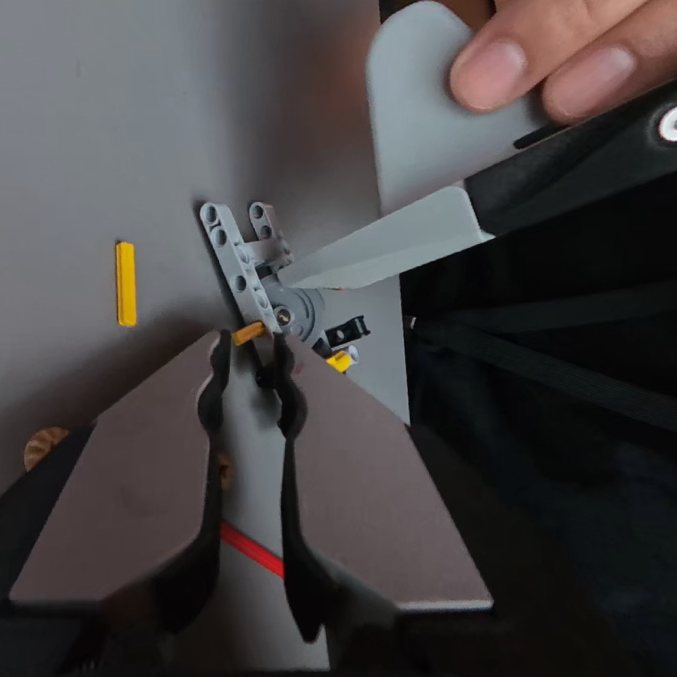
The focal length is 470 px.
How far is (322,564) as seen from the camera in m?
0.067

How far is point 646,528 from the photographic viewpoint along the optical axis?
0.249 meters

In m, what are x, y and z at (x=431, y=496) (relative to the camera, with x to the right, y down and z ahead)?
(0.015, 0.027, 0.082)

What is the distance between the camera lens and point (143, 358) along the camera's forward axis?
127 millimetres

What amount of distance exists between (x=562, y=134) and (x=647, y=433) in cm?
19.9

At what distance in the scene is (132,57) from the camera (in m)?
0.148

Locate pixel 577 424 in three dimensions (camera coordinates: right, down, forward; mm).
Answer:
(124, 49, 280)

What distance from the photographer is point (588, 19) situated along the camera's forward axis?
11.0cm

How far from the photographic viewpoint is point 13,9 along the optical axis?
0.114m

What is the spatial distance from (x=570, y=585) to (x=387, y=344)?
0.214m

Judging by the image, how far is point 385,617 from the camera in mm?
62

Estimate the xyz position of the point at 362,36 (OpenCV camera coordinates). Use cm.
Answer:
(1.0, -19.7, 34.4)

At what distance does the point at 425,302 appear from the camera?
0.340 metres

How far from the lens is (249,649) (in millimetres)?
138
